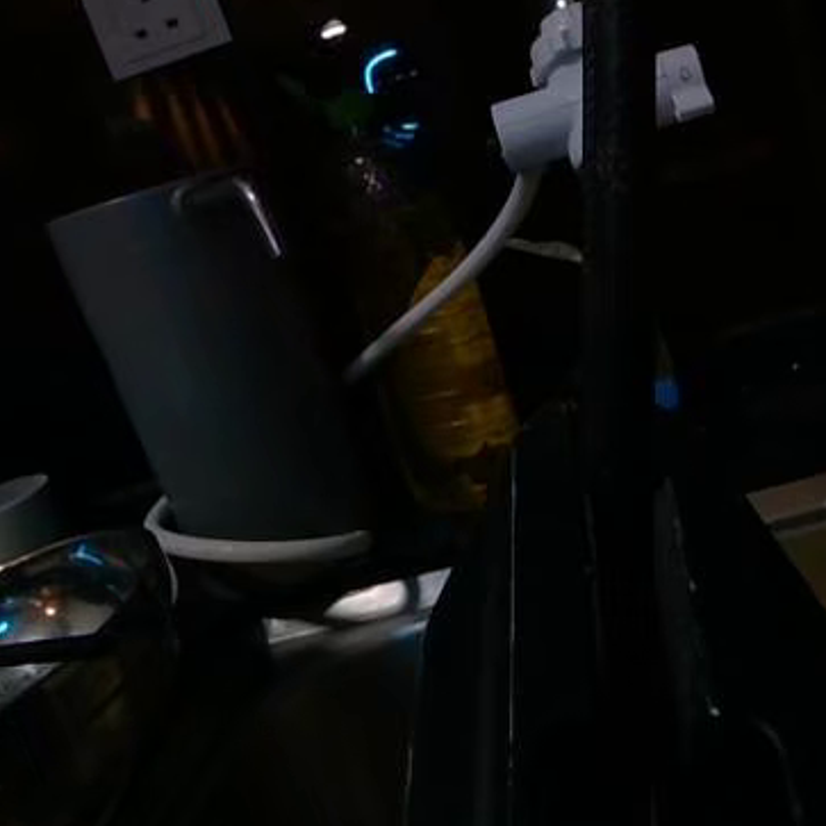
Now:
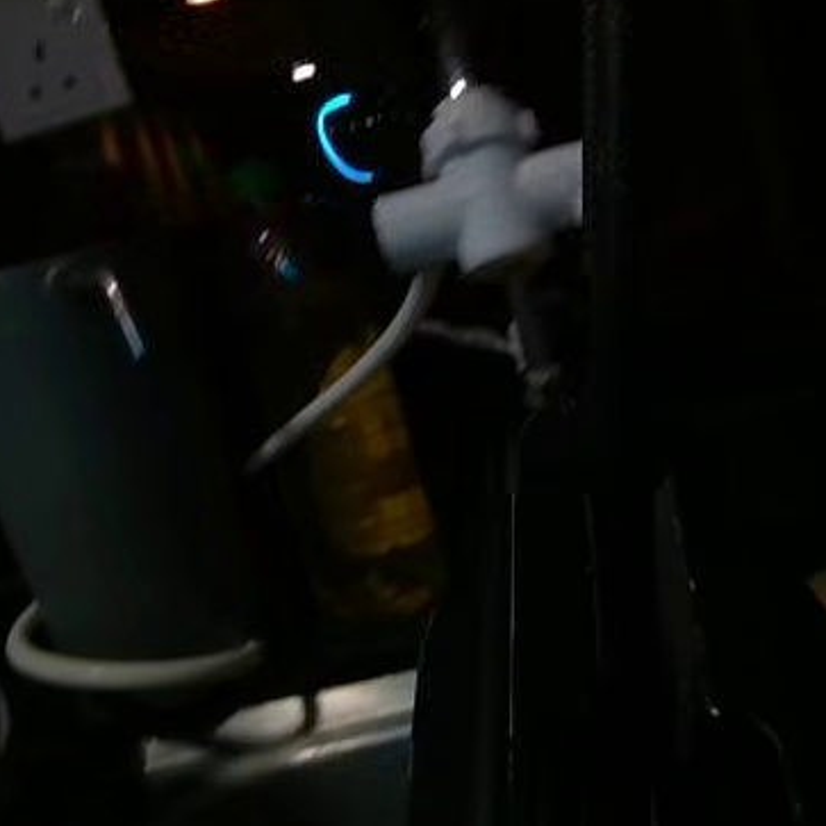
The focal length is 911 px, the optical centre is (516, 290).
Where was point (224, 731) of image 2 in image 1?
[337, 609]
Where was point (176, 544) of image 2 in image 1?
[290, 441]
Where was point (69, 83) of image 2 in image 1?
[172, 23]
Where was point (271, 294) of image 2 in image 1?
[368, 214]
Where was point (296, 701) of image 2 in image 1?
[400, 584]
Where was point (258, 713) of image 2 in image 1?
[366, 593]
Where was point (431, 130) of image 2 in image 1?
[539, 42]
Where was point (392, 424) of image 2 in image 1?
[479, 335]
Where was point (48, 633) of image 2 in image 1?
[178, 520]
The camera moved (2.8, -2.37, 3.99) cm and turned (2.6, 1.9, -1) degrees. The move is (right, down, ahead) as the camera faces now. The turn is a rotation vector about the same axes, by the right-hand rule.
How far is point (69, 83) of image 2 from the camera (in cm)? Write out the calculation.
In image 1: (172, 23)
Lens distortion: small
Corrected for the turn = (172, 23) rotated by (-2.6, -1.9, 1) degrees = (146, 58)
Disparity in x = 146 - 69 = 77 px
Pixels from centre = 146 - 516 = -370 px
Depth = (focal length * move right - pixels from centre * move ahead) / disparity = (911 * 2.8 - (-370) * 3.99) / 77 = (2550.8 - (-1476.3)) / 77 = 4027.1 / 77 = 52.3 cm
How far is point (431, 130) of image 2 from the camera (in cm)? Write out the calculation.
In image 1: (539, 42)
Lens distortion: small
Corrected for the turn = (539, 42) rotated by (-2.6, -1.9, 1) degrees = (513, 86)
Disparity in x = 513 - 431 = 82 px
Pixels from centre = 513 - 516 = -3 px
Depth = (focal length * move right - pixels from centre * move ahead) / disparity = (911 * 2.8 - (-3) * 3.99) / 82 = (2550.8 - (-11.97)) / 82 = 2562.77 / 82 = 31.3 cm
